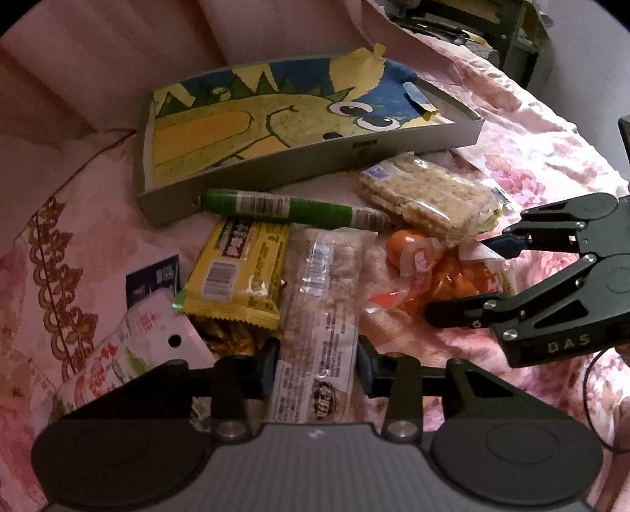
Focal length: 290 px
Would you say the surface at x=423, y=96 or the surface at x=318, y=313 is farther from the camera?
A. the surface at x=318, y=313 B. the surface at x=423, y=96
B
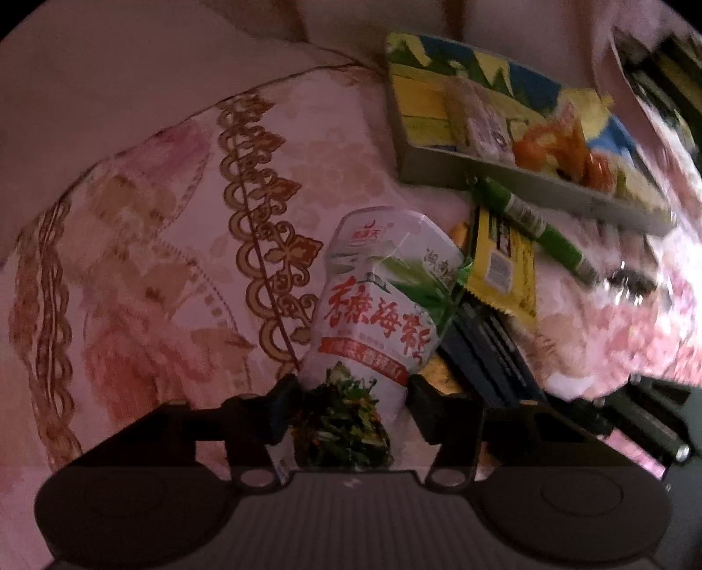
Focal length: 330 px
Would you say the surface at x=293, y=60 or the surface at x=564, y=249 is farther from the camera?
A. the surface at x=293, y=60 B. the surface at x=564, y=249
A
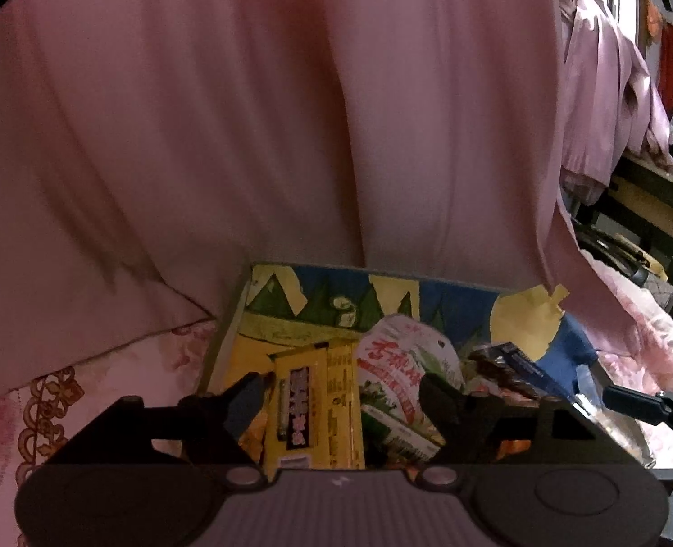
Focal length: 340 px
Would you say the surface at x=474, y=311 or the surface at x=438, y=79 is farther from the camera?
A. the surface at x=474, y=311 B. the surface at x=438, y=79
A
